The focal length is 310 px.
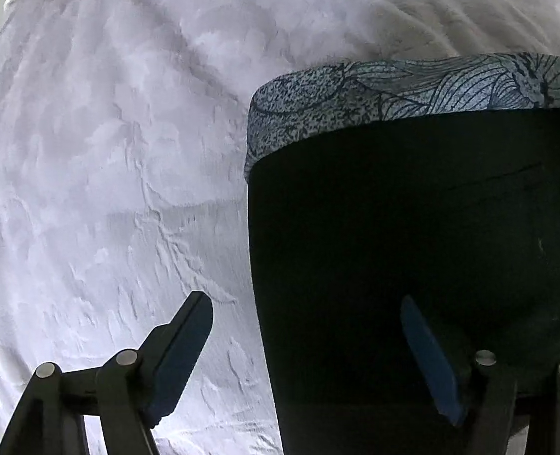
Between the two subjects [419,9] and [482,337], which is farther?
[419,9]

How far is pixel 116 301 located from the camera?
0.19m

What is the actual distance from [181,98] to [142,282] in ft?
0.43

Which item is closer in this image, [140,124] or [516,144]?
[516,144]

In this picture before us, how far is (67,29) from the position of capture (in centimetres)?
24.6

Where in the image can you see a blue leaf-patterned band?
(428, 93)

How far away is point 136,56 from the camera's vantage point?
214 millimetres

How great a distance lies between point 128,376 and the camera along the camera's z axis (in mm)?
64

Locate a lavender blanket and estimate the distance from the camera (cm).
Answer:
[114,173], 20.0 cm

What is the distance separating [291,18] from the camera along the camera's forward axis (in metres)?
0.20

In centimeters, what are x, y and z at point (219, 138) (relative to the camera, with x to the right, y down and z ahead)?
(-3.9, -5.7, 19.0)

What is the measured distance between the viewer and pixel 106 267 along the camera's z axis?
195 mm

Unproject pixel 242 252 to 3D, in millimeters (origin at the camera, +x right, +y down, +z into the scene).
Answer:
(-22, 15, 183)

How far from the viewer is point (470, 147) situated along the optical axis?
0.362 feet

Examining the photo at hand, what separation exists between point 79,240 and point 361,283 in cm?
20.3

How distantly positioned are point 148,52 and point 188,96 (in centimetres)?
7.1

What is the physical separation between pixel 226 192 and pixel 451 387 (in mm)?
158

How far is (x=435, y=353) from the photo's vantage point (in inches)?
2.91

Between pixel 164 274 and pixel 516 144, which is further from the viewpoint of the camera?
pixel 164 274
